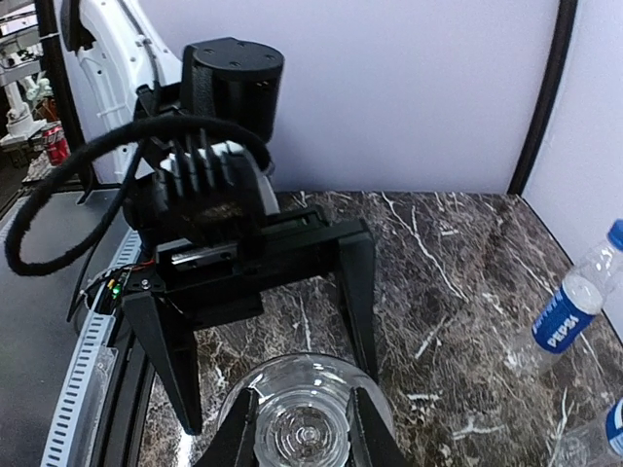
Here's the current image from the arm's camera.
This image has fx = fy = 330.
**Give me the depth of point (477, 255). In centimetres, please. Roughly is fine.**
Somewhere near 52 centimetres.

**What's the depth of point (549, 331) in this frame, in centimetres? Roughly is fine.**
That's 29 centimetres.

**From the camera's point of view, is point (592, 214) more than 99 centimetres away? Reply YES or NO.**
NO

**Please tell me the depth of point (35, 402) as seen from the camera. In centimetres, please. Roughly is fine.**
It's about 29 centimetres away.

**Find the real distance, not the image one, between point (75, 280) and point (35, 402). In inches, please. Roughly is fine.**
Straight line: 8 inches.

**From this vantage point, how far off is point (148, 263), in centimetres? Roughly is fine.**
The camera is 47 centimetres from point (148, 263).

